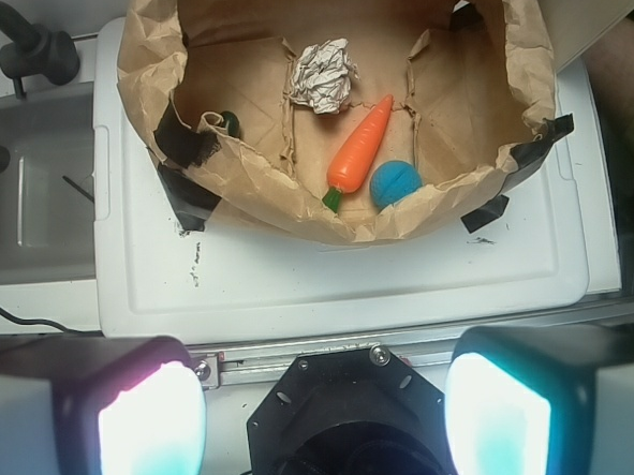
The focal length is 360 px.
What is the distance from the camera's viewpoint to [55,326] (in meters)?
0.289

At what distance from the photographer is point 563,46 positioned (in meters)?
0.252

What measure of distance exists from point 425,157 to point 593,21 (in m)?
0.149

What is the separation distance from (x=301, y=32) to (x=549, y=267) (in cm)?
28.8

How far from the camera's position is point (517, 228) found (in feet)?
0.948

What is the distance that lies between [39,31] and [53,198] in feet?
0.470

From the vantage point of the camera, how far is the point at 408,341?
28.1 centimetres

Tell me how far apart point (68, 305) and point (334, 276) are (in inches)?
9.16

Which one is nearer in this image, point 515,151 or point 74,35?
point 515,151

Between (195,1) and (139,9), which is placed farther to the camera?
(195,1)

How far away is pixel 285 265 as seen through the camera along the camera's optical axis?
0.286m

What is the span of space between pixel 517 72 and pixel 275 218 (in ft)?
0.518

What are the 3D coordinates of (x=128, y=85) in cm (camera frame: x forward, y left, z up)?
(18.1, 10.1, 8.2)

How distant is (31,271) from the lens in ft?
0.972

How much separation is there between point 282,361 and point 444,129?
231 millimetres

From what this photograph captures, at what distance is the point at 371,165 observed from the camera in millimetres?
291

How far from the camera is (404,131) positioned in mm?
294

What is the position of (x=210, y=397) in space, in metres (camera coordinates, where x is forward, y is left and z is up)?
(0.282, 0.086, -0.130)

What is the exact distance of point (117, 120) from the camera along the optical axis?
29.2 centimetres

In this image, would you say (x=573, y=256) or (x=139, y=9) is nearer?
(x=139, y=9)

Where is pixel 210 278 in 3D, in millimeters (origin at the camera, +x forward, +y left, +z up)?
(285, 86, -33)
